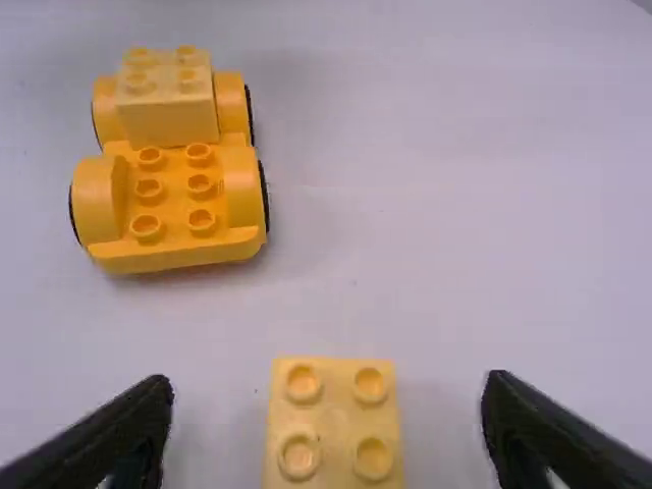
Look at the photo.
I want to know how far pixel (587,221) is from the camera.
roughly 17 centimetres
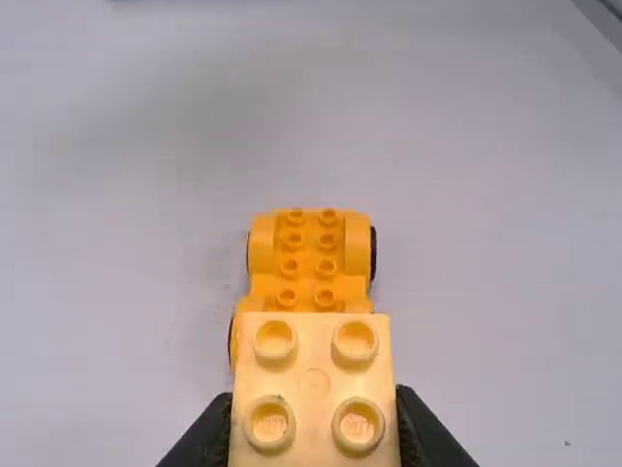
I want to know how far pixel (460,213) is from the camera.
roughly 24 centimetres
